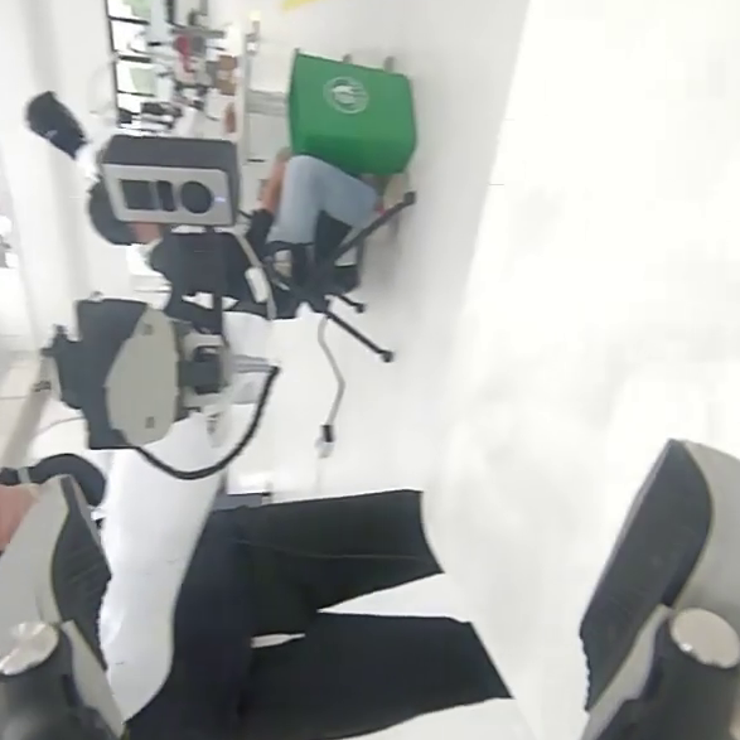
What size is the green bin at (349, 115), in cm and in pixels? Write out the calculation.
True size ≈ 48.6 cm
Opposite edges: (288, 105), (415, 131)
Apparent size = √((415 - 288)² + (131 - 105)²) = 130 px
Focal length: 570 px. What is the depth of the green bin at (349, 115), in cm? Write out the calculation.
Distance = focal length × true size / apparent size = 570 × 48.6 / 130 = 213.1 cm
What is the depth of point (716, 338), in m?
0.25
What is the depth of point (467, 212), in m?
1.83
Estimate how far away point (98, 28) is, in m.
5.99
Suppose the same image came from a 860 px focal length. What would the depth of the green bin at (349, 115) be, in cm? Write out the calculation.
Distance = focal length × true size / apparent size = 860 × 48.6 / 130 = 321.5 cm
